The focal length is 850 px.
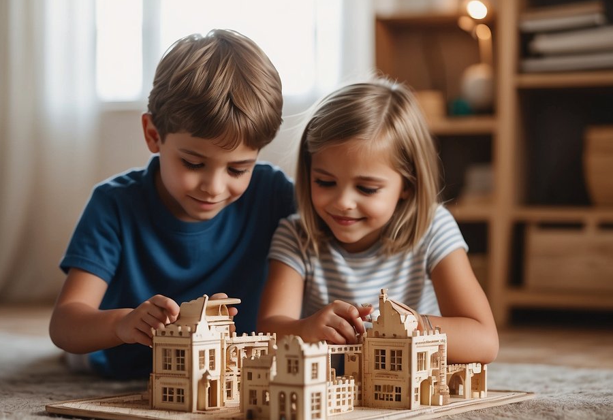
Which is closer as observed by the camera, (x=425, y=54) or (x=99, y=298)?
(x=99, y=298)

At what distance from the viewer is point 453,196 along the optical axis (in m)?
2.77

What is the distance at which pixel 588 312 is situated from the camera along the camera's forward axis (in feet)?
8.60

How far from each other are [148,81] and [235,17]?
0.39 meters

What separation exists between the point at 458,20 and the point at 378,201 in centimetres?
148

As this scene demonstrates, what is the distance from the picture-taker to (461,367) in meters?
1.10

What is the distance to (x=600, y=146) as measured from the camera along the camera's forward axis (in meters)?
2.36

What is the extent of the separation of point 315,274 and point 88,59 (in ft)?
6.75

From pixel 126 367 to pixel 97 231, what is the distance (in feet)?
0.84

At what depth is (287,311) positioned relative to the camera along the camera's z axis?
1.24 m

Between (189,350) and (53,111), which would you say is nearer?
(189,350)

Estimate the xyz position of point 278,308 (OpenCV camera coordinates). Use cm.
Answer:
(-4, 14, 124)

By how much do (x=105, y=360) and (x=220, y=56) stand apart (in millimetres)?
548

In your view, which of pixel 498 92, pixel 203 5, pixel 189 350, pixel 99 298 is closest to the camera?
pixel 189 350

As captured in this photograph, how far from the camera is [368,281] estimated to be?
131 centimetres

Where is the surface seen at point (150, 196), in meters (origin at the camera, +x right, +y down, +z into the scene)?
(-0.25, -0.02, 1.34)

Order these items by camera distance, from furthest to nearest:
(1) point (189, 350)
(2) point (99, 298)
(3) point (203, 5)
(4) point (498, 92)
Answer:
(3) point (203, 5), (4) point (498, 92), (2) point (99, 298), (1) point (189, 350)

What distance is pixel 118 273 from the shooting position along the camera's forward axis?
134cm

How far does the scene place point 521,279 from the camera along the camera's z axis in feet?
8.69

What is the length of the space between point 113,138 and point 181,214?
1.85 meters

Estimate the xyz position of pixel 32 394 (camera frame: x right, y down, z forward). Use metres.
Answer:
(-0.39, 0.26, 1.19)

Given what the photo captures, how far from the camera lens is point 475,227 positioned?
2.80 m
